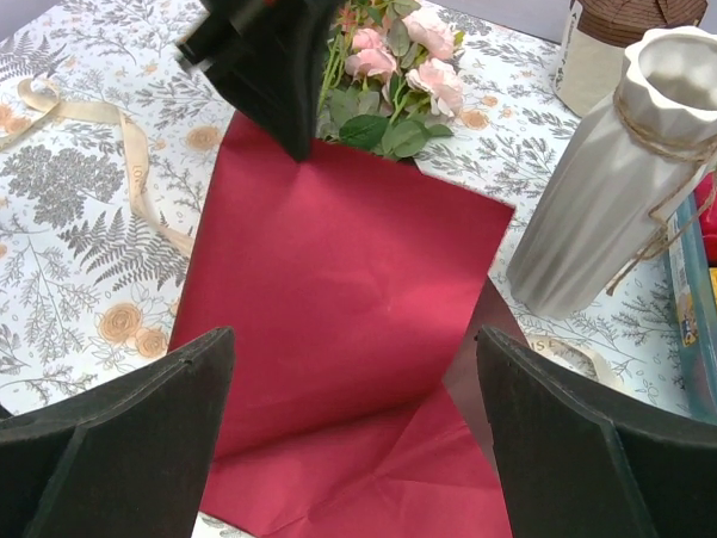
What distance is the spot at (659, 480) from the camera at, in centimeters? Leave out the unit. 5.8
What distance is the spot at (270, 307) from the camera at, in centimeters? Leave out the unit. 32.4
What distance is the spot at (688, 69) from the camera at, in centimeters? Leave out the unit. 26.5
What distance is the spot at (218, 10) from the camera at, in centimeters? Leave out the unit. 25.4
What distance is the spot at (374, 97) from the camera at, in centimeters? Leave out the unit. 50.0
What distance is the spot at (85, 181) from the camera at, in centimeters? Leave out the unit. 52.7
